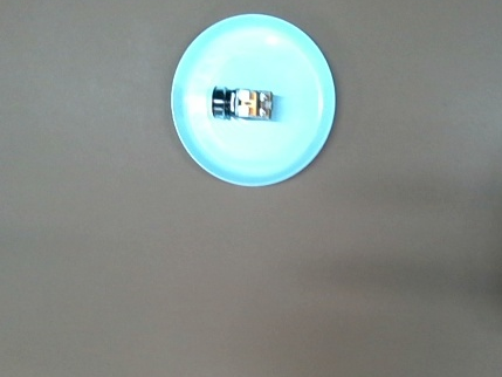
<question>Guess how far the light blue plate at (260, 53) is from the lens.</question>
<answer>Approximately 50.7 cm</answer>
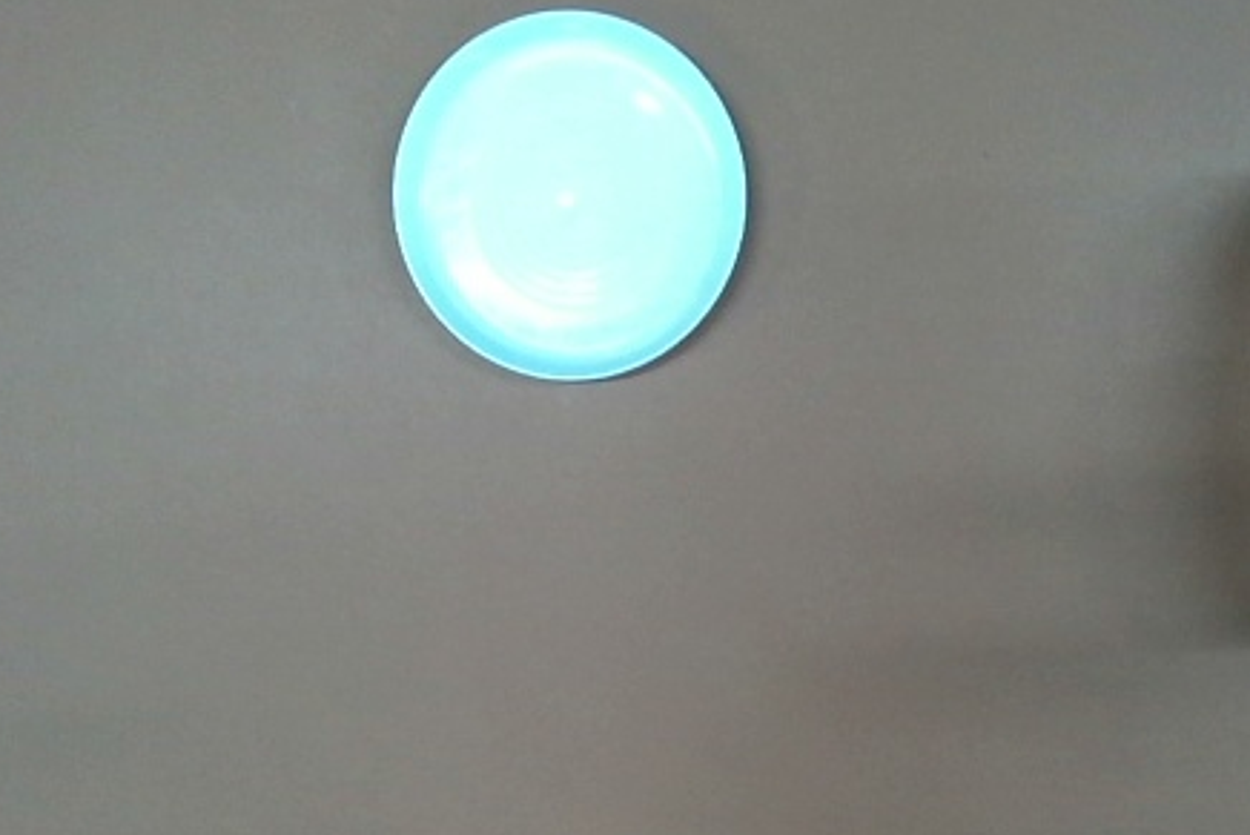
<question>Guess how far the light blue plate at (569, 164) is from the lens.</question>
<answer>Approximately 58.6 cm</answer>
